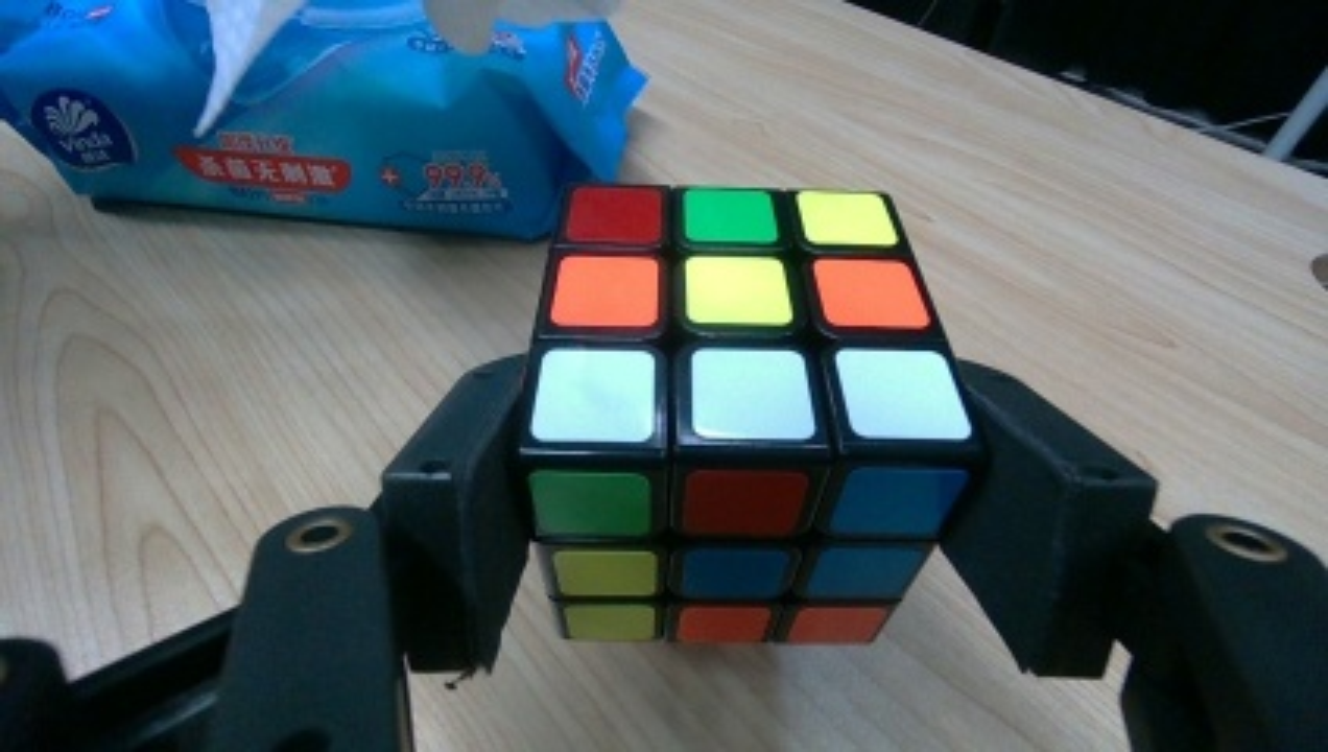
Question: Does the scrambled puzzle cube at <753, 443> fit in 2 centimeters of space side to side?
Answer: no

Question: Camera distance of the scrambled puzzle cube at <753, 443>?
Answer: 7.1 centimeters

